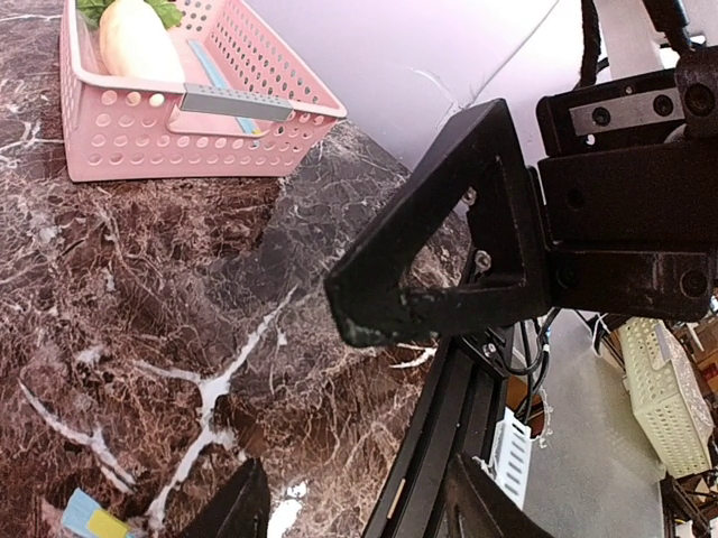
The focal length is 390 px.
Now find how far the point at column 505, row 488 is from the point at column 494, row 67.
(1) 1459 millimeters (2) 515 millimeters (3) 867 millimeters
2
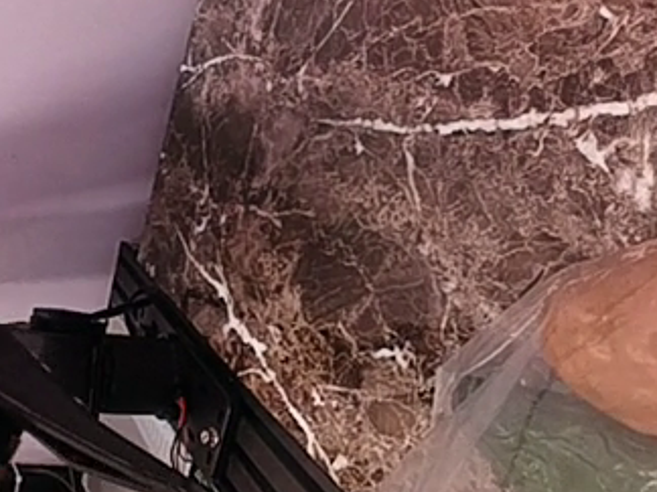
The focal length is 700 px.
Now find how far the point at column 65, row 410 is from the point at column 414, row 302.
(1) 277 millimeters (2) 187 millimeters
2
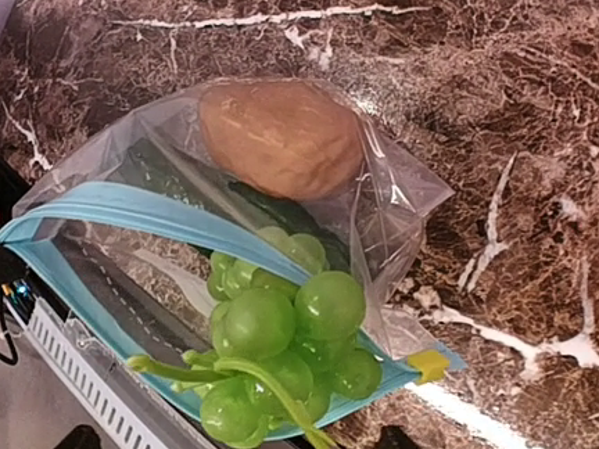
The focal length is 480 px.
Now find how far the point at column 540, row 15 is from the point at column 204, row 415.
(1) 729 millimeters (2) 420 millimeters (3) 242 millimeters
3
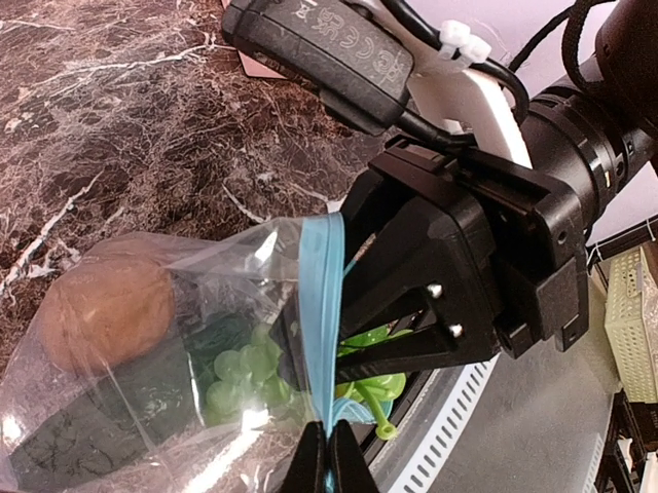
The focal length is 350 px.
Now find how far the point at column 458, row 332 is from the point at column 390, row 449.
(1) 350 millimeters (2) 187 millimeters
2
